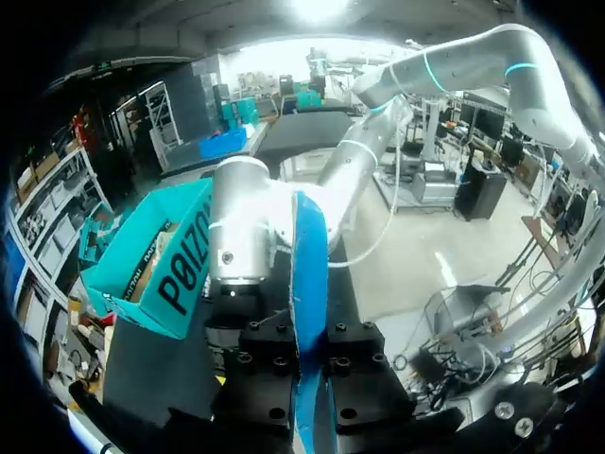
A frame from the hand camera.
As for the spot at 395,246 and the spot at 252,227, the farther away is the spot at 395,246.
A straight line from the spot at 178,314 to the spot at 252,227 would be 27.9 centimetres long.
The spot at 194,166 and the spot at 395,246 are 155.3 centimetres apart.
The spot at 194,166 is at a depth of 107.8 centimetres.
The image puts the spot at 316,121 at a depth of 153.0 centimetres.
Relative to the camera, the spot at 266,102 sits at a depth of 357.8 centimetres.
Seen from the camera, the spot at 399,323 lies at a depth of 94.2 centimetres.
Seen from the camera, the spot at 178,314 lies at a depth of 32.8 centimetres.
